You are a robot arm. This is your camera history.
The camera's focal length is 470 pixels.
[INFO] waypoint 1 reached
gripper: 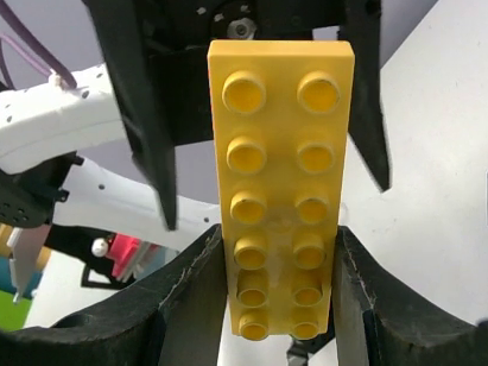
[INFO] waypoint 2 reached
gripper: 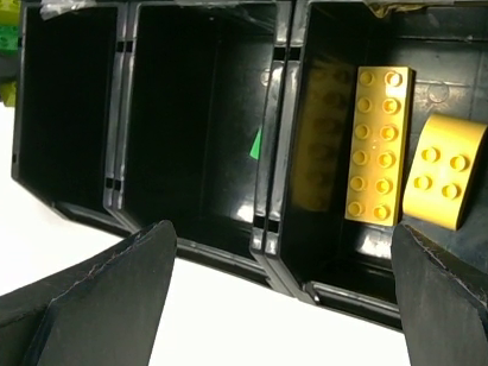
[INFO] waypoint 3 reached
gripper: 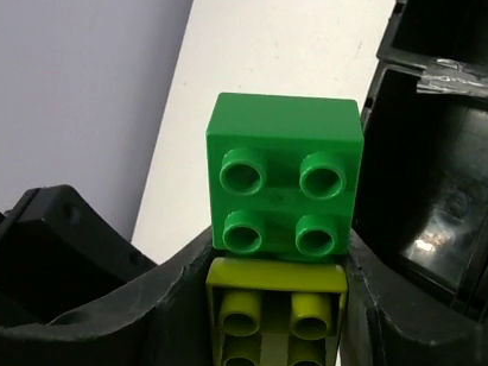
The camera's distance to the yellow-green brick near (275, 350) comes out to 4.7 inches.
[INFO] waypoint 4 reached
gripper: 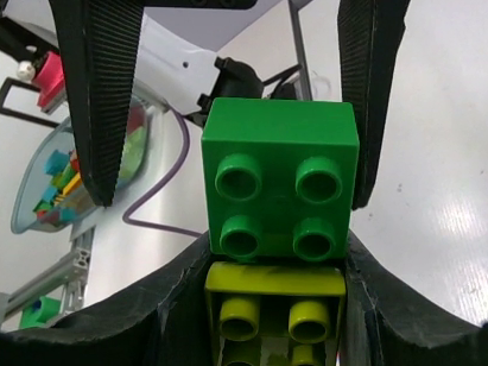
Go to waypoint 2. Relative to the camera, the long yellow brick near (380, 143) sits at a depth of 11.2 inches.
